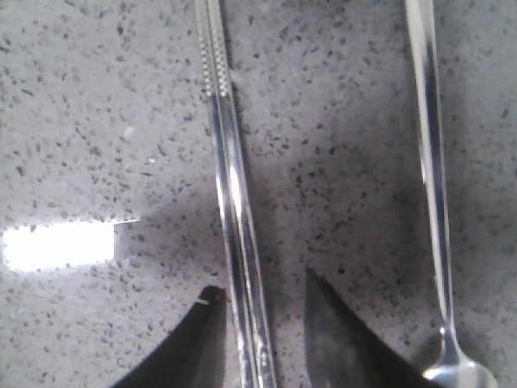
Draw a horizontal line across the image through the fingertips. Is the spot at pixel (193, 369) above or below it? The spot at pixel (193, 369) appears below the fingertips in the image.
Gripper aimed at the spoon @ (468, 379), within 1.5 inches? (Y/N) N.
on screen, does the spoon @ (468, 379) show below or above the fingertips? In the picture, the spoon @ (468, 379) is below the fingertips.
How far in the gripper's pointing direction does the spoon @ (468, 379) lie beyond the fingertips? The fingertips would draw level with the spoon @ (468, 379) after a forward move of 24 millimetres.
